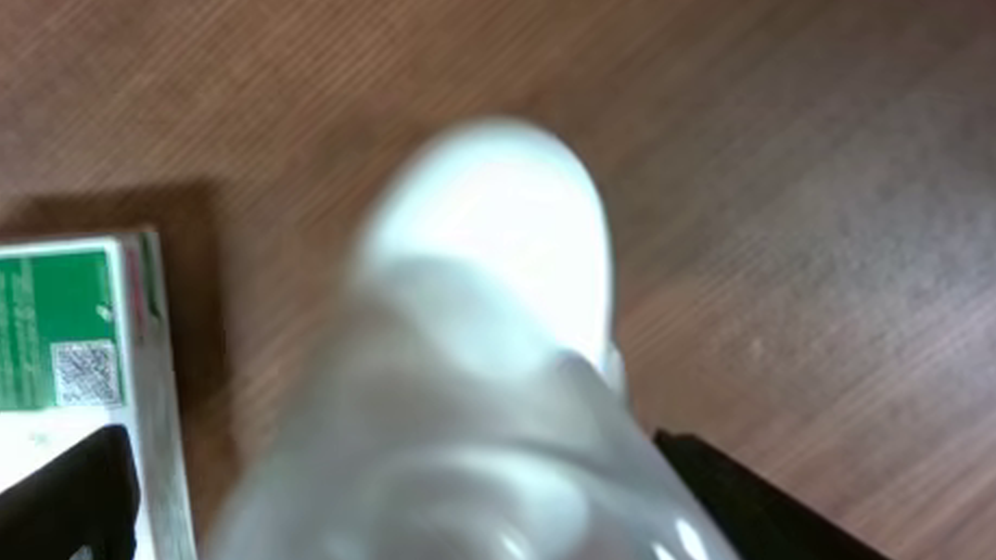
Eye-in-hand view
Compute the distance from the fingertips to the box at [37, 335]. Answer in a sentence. The box lies roughly 97 millimeters from the fingertips.
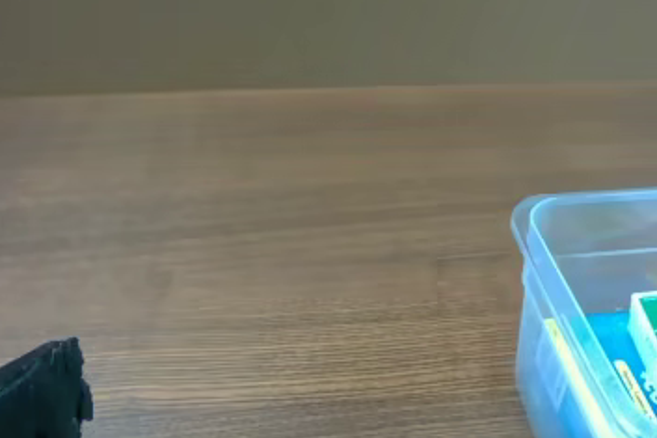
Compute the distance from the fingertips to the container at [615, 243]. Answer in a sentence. The container lies roughly 228 millimeters from the fingertips.
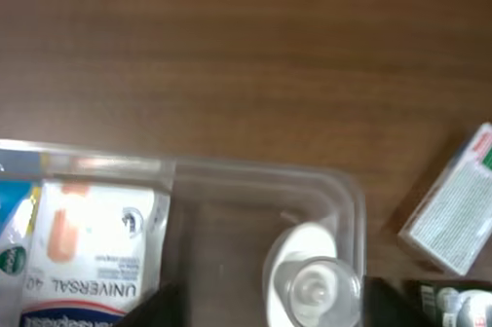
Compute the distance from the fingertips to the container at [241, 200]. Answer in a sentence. The container at [241, 200] lies roughly 179 millimeters from the fingertips.
